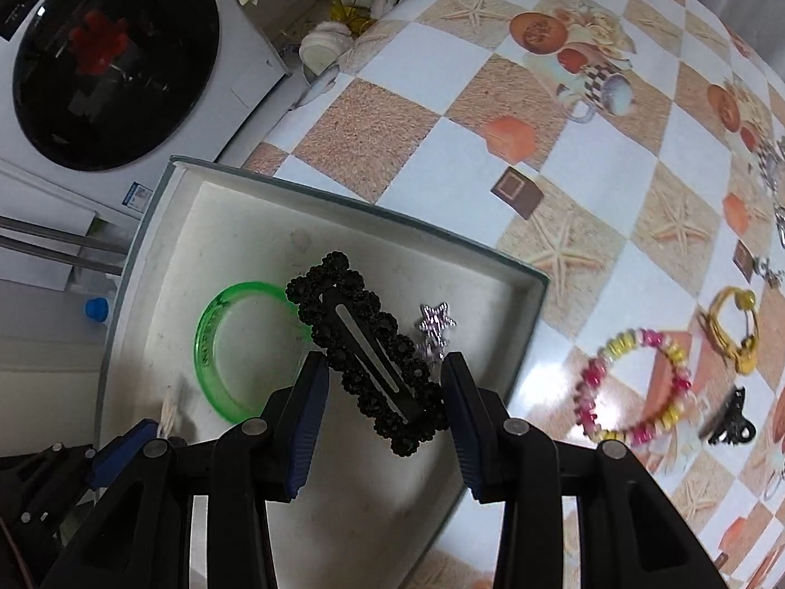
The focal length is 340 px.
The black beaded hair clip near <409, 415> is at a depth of 12 cm.
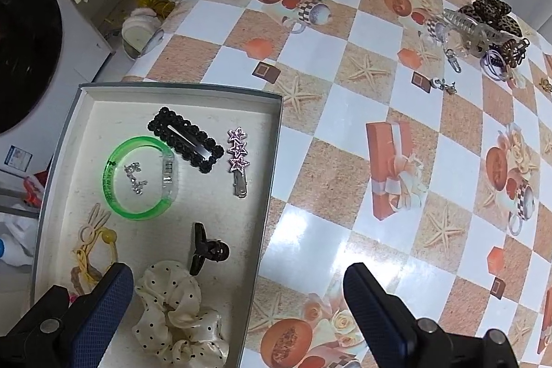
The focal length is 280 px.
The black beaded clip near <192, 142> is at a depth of 25 cm.
